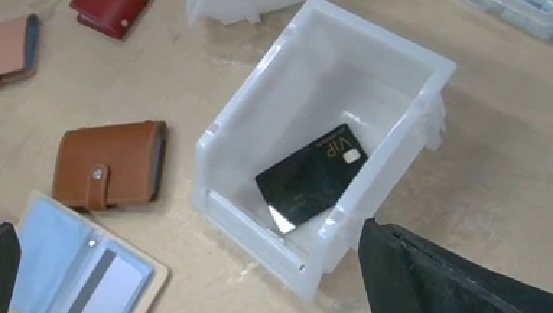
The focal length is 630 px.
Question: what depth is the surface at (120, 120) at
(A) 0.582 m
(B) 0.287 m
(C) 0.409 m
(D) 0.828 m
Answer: (A) 0.582 m

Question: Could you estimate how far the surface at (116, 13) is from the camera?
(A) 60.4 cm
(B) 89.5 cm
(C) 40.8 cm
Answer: (A) 60.4 cm

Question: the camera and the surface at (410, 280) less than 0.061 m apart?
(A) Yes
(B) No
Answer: (B) No

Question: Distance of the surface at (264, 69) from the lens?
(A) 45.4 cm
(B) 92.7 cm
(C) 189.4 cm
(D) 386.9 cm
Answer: (A) 45.4 cm

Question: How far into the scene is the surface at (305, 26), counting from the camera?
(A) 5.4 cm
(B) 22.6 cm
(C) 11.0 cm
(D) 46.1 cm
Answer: (D) 46.1 cm

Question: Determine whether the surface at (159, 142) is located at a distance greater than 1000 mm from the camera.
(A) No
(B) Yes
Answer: (A) No

